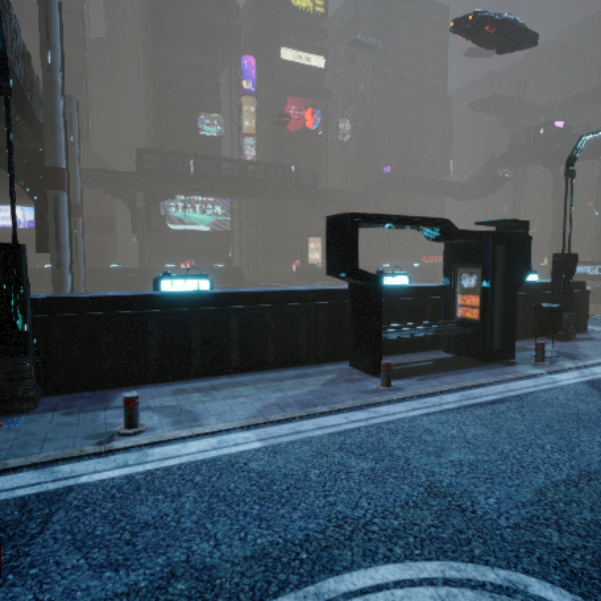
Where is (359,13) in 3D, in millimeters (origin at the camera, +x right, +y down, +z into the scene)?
(10474, -50423, 73040)

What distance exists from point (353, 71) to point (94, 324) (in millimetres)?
78609

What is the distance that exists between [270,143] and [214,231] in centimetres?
1730

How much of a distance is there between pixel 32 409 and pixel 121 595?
5523 mm

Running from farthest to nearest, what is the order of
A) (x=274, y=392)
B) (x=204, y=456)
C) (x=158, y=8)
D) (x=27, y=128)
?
(x=158, y=8)
(x=27, y=128)
(x=274, y=392)
(x=204, y=456)

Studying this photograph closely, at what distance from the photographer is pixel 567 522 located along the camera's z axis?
14.3 feet

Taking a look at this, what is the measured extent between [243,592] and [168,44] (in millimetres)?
68582

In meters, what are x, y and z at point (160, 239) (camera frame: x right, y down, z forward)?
(-19.17, -8.49, 59.04)

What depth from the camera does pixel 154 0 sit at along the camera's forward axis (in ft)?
188

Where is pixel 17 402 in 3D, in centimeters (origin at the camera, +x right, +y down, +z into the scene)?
(-503, 182, 782)

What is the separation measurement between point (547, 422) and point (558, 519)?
10.0 feet

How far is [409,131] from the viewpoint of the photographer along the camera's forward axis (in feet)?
241

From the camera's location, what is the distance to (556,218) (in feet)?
194

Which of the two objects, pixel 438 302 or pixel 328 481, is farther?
pixel 438 302

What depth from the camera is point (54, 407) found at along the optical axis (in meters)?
8.14

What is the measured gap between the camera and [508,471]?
5.44 meters

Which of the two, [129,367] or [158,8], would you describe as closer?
[129,367]

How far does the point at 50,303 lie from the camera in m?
8.82

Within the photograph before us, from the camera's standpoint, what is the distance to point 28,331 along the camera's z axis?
25.8ft

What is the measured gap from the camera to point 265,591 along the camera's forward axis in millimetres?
3566

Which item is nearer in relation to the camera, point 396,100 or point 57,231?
point 57,231

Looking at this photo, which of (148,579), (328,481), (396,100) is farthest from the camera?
(396,100)

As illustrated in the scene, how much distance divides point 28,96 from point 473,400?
61.4 ft
